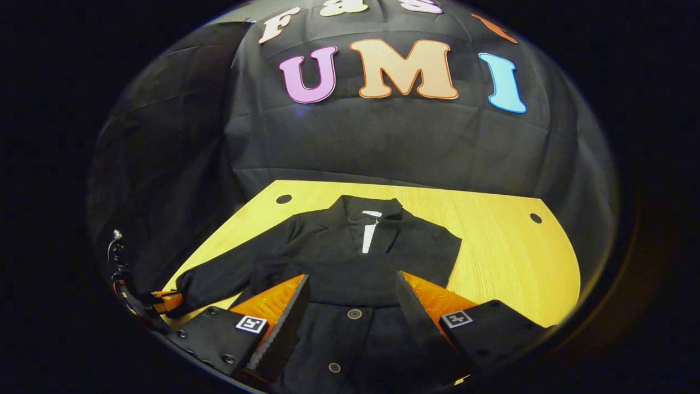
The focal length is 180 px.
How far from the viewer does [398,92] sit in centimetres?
53.7

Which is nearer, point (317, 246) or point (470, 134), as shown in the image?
point (317, 246)

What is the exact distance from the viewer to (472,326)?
0.048 metres

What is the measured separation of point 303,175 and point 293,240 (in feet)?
1.752

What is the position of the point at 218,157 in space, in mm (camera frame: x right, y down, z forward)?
(-736, -278, 818)

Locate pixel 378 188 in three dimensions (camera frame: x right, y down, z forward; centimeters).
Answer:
(9.1, -3.1, 57.5)

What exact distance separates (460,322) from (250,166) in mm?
1038

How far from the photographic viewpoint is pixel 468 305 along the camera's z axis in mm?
72

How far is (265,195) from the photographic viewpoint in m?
0.624

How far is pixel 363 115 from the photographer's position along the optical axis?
24.79 inches

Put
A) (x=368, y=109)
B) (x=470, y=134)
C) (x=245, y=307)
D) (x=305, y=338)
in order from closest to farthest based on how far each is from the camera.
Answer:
(x=245, y=307) → (x=305, y=338) → (x=470, y=134) → (x=368, y=109)

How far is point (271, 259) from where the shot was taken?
32.5 centimetres

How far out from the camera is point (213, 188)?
850mm

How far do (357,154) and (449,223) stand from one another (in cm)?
47.0

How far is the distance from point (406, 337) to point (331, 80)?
2.830ft

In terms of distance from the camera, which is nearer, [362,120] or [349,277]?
[349,277]

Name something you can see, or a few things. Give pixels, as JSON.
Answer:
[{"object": "table", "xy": [511, 259]}]

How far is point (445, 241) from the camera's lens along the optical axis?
33.3cm
